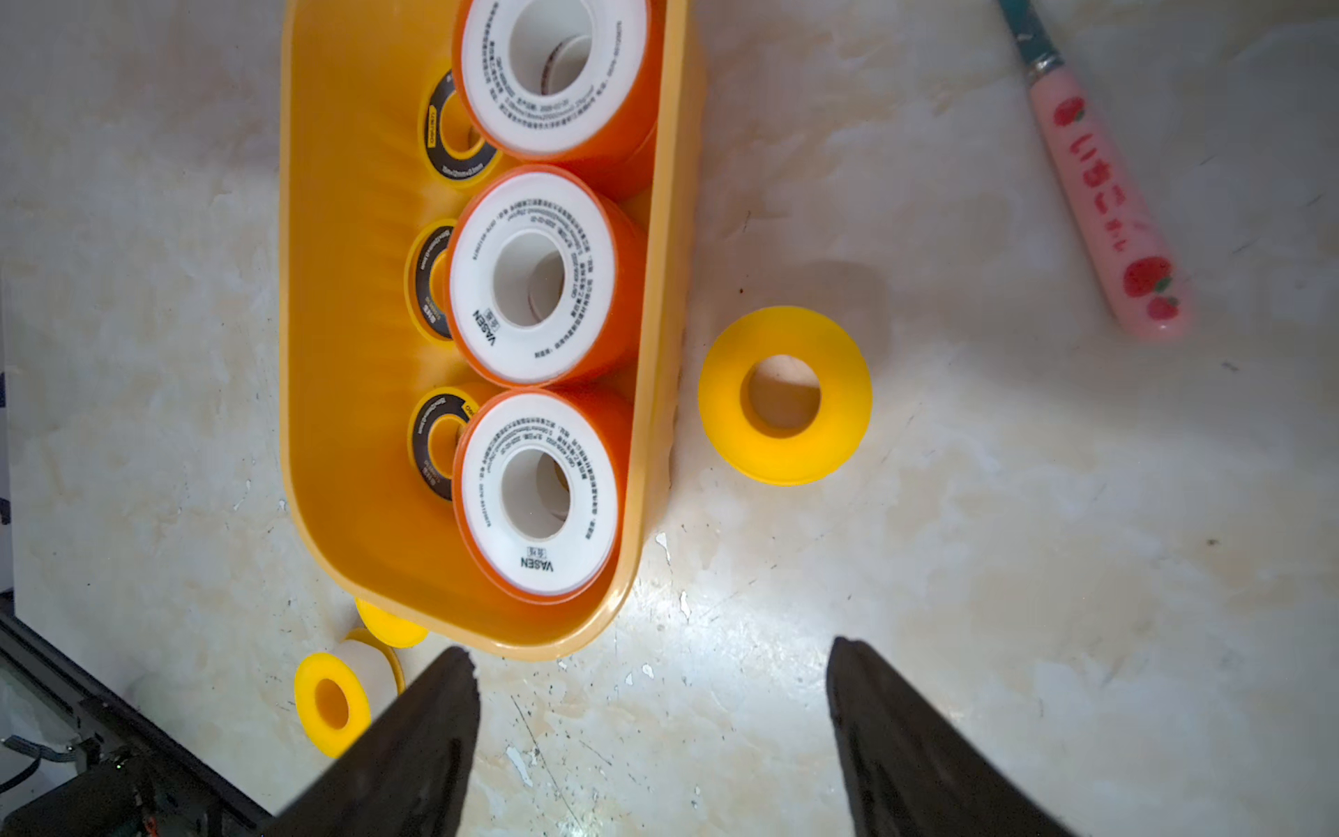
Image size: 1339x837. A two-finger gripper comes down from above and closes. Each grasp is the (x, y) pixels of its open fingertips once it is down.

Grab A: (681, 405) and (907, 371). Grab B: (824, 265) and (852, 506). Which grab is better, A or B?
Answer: B

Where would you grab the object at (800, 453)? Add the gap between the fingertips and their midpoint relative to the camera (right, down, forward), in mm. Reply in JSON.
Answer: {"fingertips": [[780, 501], [824, 287]], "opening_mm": 78, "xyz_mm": [56, -3, 179]}

